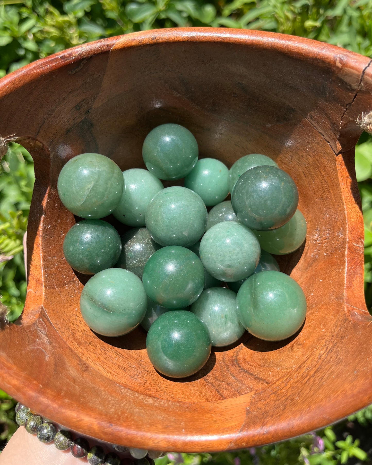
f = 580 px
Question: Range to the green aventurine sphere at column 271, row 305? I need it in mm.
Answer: 252 mm

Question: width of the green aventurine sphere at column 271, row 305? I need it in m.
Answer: 0.031 m

